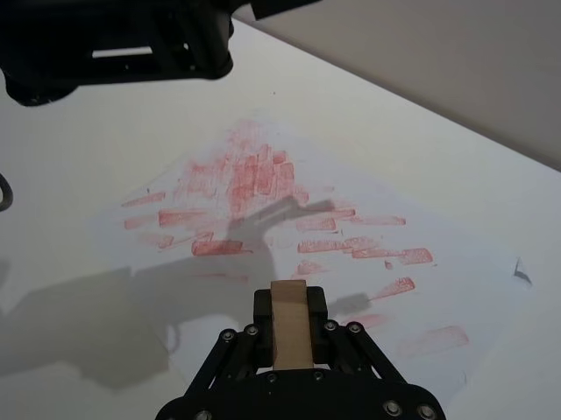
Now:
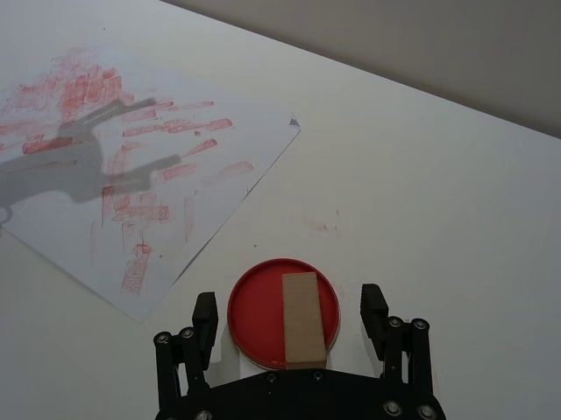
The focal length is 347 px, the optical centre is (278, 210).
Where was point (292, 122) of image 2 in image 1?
[518, 274]
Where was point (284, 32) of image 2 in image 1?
[493, 127]
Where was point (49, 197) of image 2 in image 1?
[217, 324]
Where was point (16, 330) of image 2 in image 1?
out of view
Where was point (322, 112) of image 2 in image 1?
[560, 262]
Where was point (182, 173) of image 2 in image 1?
[373, 326]
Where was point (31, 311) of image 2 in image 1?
out of view
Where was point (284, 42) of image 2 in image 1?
[489, 136]
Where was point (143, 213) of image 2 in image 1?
hidden
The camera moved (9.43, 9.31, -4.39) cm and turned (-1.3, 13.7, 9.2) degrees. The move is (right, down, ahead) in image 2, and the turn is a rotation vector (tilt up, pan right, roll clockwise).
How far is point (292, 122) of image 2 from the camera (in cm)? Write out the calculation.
Same point in image 1: (518, 274)
Lens distortion: small
With the camera's turn undone = (518, 274) rotated by (1.3, -13.7, -9.2) degrees = (416, 230)
Disparity in x = 416 - 292 = 124 px
Pixels from centre = 416 - 278 = 138 px
Depth = (focal length · move right - pixels from centre · move ahead) / disparity = (347 · 9.43 - 138 · (-4.39)) / 124 = (3272.21 - (-605.82)) / 124 = 3878.03 / 124 = 31.3 cm
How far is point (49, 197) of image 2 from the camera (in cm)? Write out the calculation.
Same point in image 1: (217, 324)
Lens distortion: small
With the camera's turn undone = (217, 324) rotated by (1.3, -13.7, -9.2) degrees = (147, 338)
Disparity in y = 338 - 197 = 141 px
Pixels from centre = 338 - 210 = 128 px
Depth = (focal length · move down - pixels from centre · move ahead) / disparity = (347 · 9.31 - 128 · (-4.39)) / 141 = (3230.57 - (-561.92)) / 141 = 3792.49 / 141 = 26.9 cm
